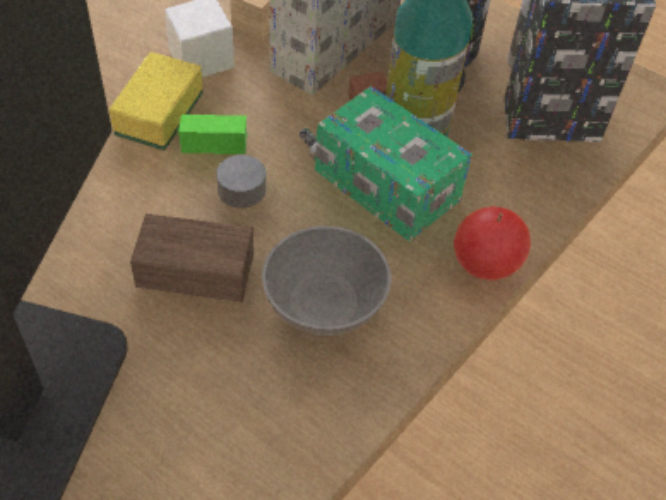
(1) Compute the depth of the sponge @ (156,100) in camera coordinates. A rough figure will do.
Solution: approximately 98 cm
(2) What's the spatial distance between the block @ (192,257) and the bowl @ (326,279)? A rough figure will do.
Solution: approximately 13 cm
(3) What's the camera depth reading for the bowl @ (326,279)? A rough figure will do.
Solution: approximately 89 cm
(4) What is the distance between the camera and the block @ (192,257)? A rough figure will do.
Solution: approximately 85 cm
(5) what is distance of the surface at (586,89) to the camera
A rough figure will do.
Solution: approximately 97 cm
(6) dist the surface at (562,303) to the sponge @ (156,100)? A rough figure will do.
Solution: approximately 124 cm
